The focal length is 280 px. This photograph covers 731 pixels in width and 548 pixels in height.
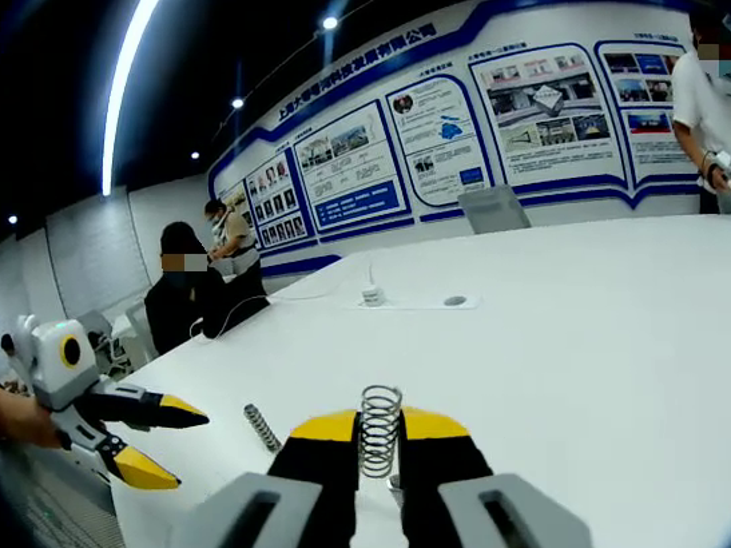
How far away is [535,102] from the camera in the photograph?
1.438 meters

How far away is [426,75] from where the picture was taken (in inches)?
70.92

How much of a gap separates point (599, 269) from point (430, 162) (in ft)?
6.303

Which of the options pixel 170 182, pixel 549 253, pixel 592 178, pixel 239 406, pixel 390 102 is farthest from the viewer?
pixel 170 182

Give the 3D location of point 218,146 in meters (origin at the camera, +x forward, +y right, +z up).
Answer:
(3.738, -2.377, 2.037)

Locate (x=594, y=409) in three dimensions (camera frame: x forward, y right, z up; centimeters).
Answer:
(15.9, 19.3, -11.6)

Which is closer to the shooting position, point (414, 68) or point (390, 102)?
point (414, 68)

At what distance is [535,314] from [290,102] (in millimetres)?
3235

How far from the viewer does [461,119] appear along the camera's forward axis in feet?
5.931

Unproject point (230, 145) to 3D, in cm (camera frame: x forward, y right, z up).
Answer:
(353.3, -202.8, 191.2)

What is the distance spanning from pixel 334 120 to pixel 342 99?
0.768 feet

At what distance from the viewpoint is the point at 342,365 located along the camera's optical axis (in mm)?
382

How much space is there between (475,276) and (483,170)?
1.655 m

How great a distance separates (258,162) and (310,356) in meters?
3.519

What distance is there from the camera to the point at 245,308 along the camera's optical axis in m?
0.771

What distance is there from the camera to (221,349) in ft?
1.873

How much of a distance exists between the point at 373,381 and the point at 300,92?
3.145 meters

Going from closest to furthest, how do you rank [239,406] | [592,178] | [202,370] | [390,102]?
[239,406] → [202,370] → [592,178] → [390,102]

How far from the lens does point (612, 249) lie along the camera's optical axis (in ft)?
1.487

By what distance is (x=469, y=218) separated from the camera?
1.297 meters

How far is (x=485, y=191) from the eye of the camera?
1374 mm

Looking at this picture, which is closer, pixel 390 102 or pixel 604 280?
pixel 604 280

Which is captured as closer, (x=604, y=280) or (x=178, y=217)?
(x=604, y=280)
